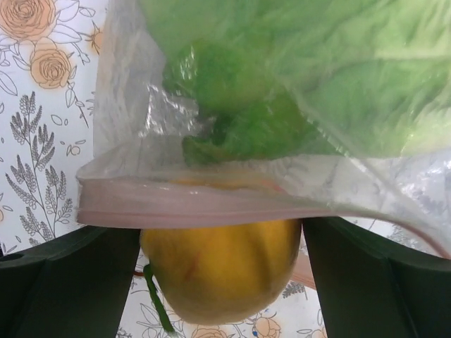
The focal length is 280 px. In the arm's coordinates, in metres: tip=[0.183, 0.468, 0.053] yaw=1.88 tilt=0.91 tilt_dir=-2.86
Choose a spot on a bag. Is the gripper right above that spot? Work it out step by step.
Bag: pixel (223, 65)
Spot straight below the gripper: (223, 207)
Offset right in the picture ~ 0.000 m
Offset up in the picture ~ 0.089 m
Picture right, in the arm's axes = (cos(yaw), sin(yaw)) = (cos(1.88), sin(1.88)) = (-0.304, 0.953)
Picture up, in the arm's axes = (-sin(yaw), cos(yaw)) = (-0.953, -0.304)
Move = offset right * picture right + offset up * picture up = 0.000 * (-0.304, 0.953) + 0.089 * (-0.953, -0.304) = (-0.085, -0.027) m
New position = tip + move = (0.183, 0.468) + (-0.085, -0.027) = (0.098, 0.441) m
Length of the move = sqrt((-0.085)**2 + (-0.027)**2) = 0.089 m
Lined up (within 0.02 m)? 0.089 >= 0.02, so no
